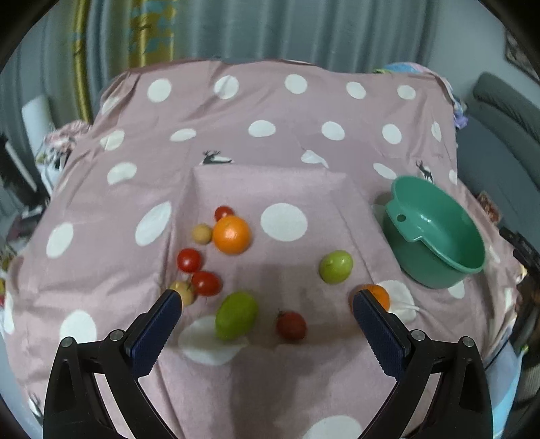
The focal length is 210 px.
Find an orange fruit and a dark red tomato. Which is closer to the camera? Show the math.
Orange fruit: pixel (231, 235), depth: about 23.4 cm
Dark red tomato: pixel (205, 282), depth: about 20.0 cm
Compare the depths: 20.0 < 23.4
Answer: dark red tomato
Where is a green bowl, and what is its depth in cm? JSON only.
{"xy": [434, 238], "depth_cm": 30.5}
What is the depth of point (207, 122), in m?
0.489
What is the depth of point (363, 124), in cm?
52.2
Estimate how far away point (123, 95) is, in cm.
37.6
